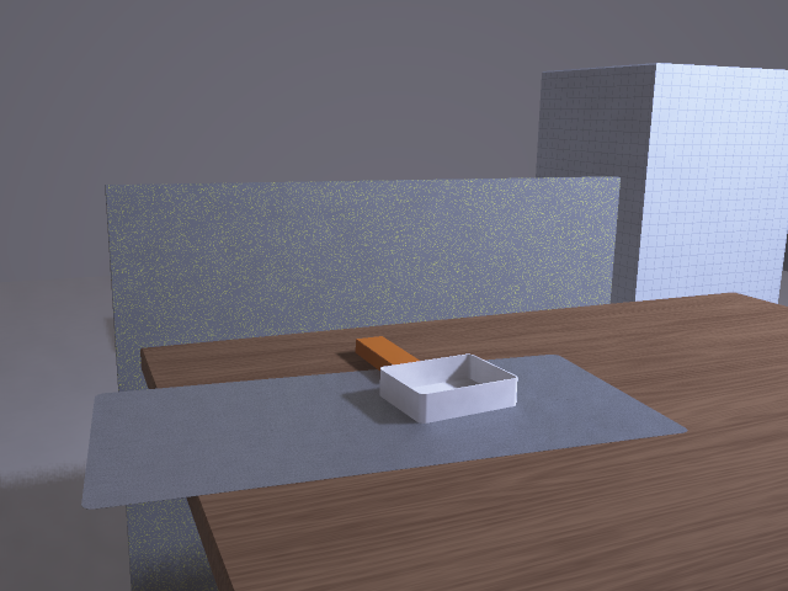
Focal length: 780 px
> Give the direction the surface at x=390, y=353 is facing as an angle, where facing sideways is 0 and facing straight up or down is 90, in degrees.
89
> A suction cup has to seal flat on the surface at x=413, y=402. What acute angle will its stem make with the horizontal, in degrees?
0
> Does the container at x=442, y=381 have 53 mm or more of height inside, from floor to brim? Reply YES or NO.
NO
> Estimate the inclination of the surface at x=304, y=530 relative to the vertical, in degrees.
90
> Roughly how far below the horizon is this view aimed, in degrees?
13
